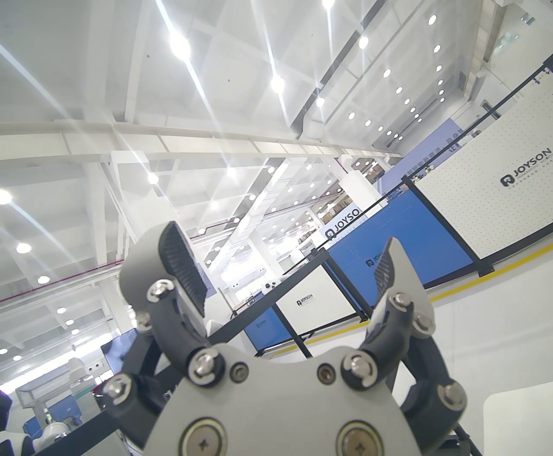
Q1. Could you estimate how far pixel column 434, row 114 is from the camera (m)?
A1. 10.952

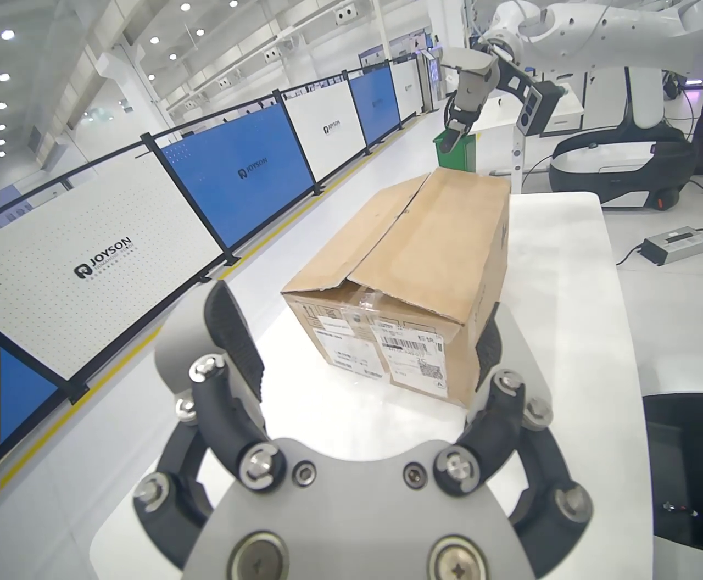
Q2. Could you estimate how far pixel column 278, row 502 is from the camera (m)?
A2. 0.055

